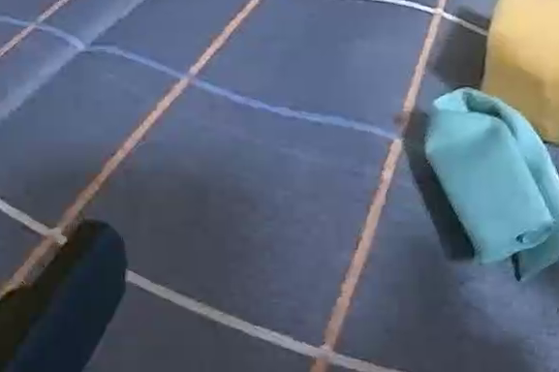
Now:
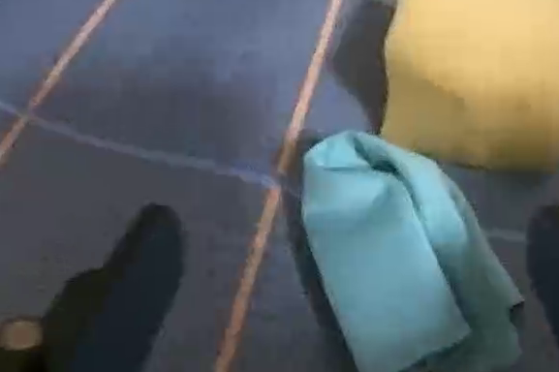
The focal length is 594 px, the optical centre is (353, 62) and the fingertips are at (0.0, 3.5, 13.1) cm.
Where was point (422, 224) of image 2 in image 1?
[519, 150]
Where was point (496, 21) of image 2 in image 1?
out of view
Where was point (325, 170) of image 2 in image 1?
[446, 114]
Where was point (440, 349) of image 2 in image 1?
[535, 230]
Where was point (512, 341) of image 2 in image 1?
out of view
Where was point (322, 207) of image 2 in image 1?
[443, 141]
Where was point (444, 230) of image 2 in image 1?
[534, 154]
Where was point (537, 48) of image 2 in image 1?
out of view
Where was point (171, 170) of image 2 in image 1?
[314, 125]
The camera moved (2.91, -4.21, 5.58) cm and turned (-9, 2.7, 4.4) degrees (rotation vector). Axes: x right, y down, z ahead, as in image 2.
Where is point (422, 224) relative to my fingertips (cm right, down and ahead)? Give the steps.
Match in image 1: (519, 150)
Lens distortion: small
Without the rotation = (519, 150) rotated by (9, -2.7, -4.4) degrees = (490, 44)
Disparity in y = 44 - 224 = -180 px
Pixels from centre = 44 - 62 = -18 px
Depth = (focal length * move down - pixels from centre * move ahead) / disparity = (594 * (-4.21) - (-18) * 5.58) / (-180) = (-2500.74 - (-100.44)) / (-180) = -2400.3 / (-180) = 13.3 cm
Right of the camera ~ 1.6 cm
Down from the camera ~ 3.8 cm
Offset = (right, down, depth) - fingertips = (1.6, 3.8, 13.3) - (0.0, 3.5, 13.1) = (1.6, 0.3, 0.2) cm
Is that point where the fingertips would close? yes
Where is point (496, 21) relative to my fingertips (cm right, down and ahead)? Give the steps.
Match in image 1: out of view, so can't triangulate
Depth by eye ~ 17.0 cm
Right of the camera = (x - centre x) * depth / focal length = (496 - 353) * 17.0 / 594 = 4.1 cm
Down from the camera = (y - centre y) * depth / focal length = (21 - 62) * 17.0 / 594 = -1.2 cm
Offset = (right, down, depth) - fingertips = (4.1, -1.2, 17.0) - (0.0, 3.5, 13.1) = (4.1, -4.7, 3.9) cm
Is that point where the fingertips would close? no
